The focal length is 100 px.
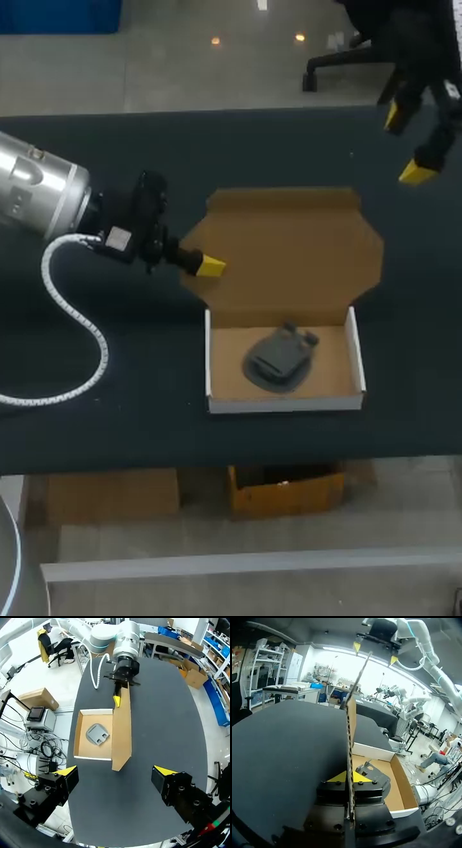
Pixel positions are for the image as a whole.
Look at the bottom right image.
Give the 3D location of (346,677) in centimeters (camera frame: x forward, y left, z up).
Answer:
(404.2, 2.1, 250.7)

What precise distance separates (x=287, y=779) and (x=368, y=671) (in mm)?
4757

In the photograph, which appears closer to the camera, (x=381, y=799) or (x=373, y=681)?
(x=381, y=799)

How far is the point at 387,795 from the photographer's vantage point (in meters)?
0.197

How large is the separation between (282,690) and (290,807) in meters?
1.485

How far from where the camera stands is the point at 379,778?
226 millimetres

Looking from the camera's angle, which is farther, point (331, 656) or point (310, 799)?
point (331, 656)

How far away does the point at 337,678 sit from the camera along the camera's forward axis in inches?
160.46

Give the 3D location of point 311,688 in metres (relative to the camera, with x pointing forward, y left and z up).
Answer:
(1.613, 0.641, 0.800)

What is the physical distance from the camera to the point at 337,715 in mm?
595

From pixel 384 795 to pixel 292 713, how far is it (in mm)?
516

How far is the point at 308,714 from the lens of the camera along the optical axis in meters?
0.498

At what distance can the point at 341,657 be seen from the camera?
364.1 cm

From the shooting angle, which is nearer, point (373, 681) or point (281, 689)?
point (281, 689)

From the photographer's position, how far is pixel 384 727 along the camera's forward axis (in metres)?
1.233

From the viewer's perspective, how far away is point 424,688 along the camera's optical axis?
11.723 feet

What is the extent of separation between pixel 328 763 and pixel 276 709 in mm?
455
